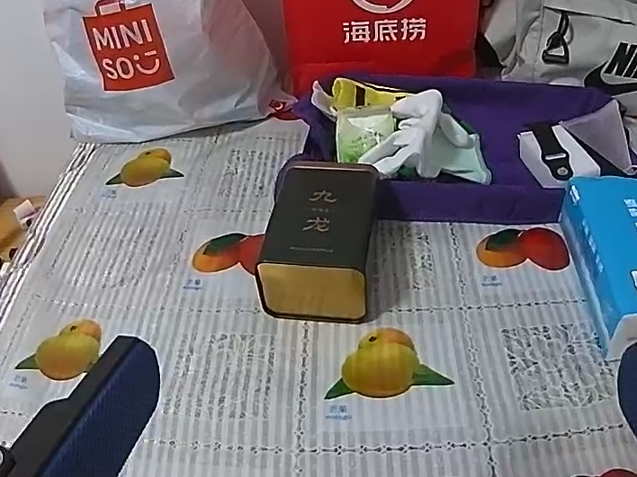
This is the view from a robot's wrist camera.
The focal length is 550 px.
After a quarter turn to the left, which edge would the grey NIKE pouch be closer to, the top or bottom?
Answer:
top
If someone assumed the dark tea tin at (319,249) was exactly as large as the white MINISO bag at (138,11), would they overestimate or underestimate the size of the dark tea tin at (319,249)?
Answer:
overestimate
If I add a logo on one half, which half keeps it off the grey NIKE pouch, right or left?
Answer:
left
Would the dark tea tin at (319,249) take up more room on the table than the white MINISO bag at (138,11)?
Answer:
no
